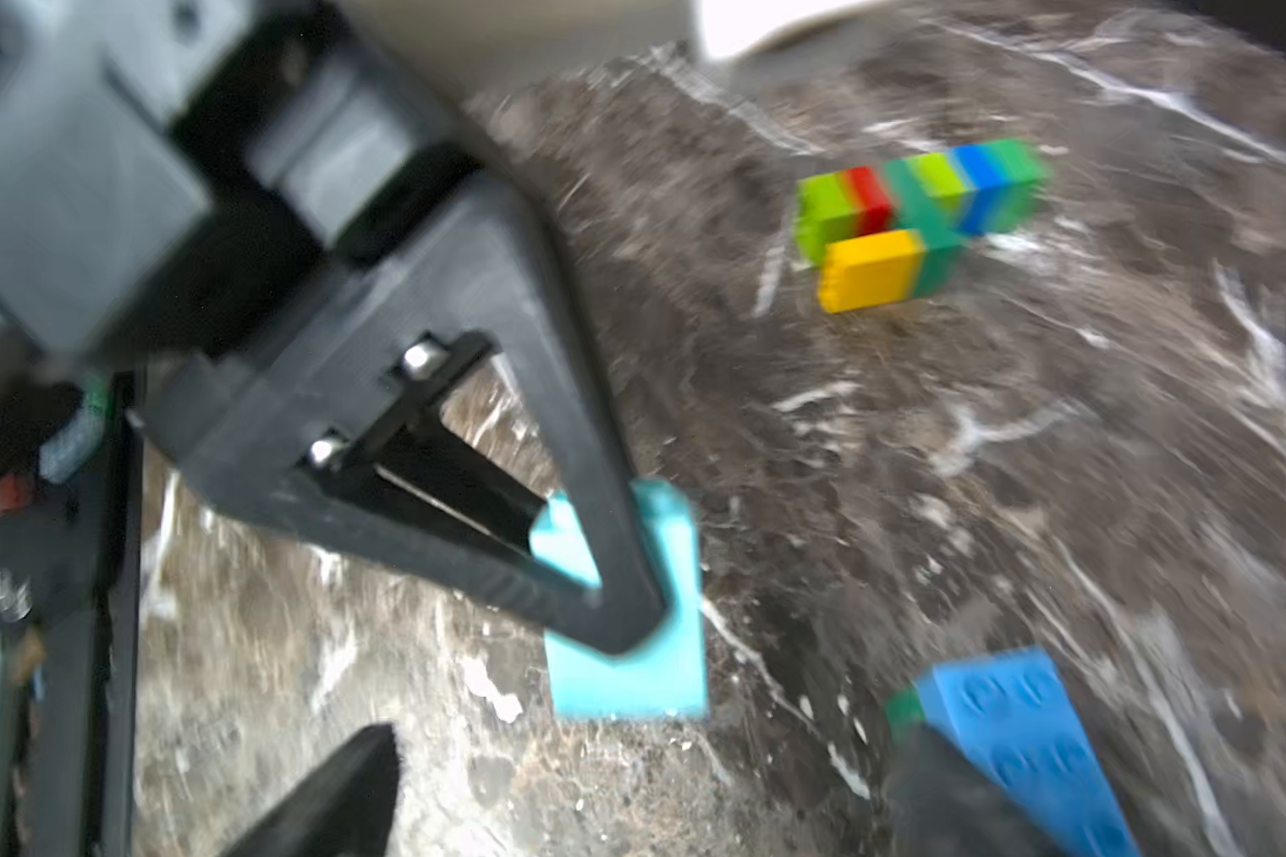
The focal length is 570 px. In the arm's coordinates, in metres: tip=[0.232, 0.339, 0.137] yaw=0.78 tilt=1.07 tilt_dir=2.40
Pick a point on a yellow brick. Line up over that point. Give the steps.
Yellow brick: pixel (871, 266)
Spot straight below the gripper: (674, 801)
Offset right in the picture: about 0.101 m
Offset up in the picture: about 0.203 m
Picture right, in the arm's axes = (cos(yaw), sin(yaw)) = (cos(0.78), sin(0.78)) = (0.711, 0.703)
Picture up, in the arm's axes = (-sin(yaw), cos(yaw)) = (-0.703, 0.711)
Move = offset right * picture right + offset up * picture up = 0.101 * (0.711, 0.703) + 0.203 * (-0.703, 0.711) = (-0.071, 0.215) m
Goal = tip + move = (0.232, 0.339) + (-0.071, 0.215) = (0.161, 0.554) m
Length of the move = sqrt((-0.071)^2 + 0.215^2) = 0.226 m
Lined up before moving (within 0.02 m)? 0.226 >= 0.02, so no
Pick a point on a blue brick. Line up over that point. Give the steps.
Blue brick: pixel (978, 164)
Spot straight below the gripper: (674, 801)
Offset right in the picture: about 0.168 m
Offset up in the picture: about 0.262 m
Picture right, in the arm's axes = (cos(yaw), sin(yaw)) = (cos(0.78), sin(0.78)) = (0.711, 0.703)
Picture up, in the arm's axes = (-sin(yaw), cos(yaw)) = (-0.703, 0.711)
Move = offset right * picture right + offset up * picture up = 0.168 * (0.711, 0.703) + 0.262 * (-0.703, 0.711) = (-0.065, 0.304) m
Goal = tip + move = (0.232, 0.339) + (-0.065, 0.304) = (0.167, 0.643) m
Length of the move = sqrt((-0.065)^2 + 0.304^2) = 0.311 m
Lined up before moving (within 0.02 m)? 0.311 >= 0.02, so no
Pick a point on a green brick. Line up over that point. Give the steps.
Green brick: pixel (826, 224)
Spot straight below the gripper: (674, 801)
Offset right in the picture: about 0.086 m
Offset up in the picture: about 0.233 m
Picture right, in the arm's axes = (cos(yaw), sin(yaw)) = (cos(0.78), sin(0.78)) = (0.711, 0.703)
Picture up, in the arm's axes = (-sin(yaw), cos(yaw)) = (-0.703, 0.711)
Move = offset right * picture right + offset up * picture up = 0.086 * (0.711, 0.703) + 0.233 * (-0.703, 0.711) = (-0.103, 0.226) m
Goal = tip + move = (0.232, 0.339) + (-0.103, 0.226) = (0.129, 0.565) m
Length of the move = sqrt((-0.103)^2 + 0.226^2) = 0.248 m
Lined up before moving (within 0.02 m)? 0.248 >= 0.02, so no
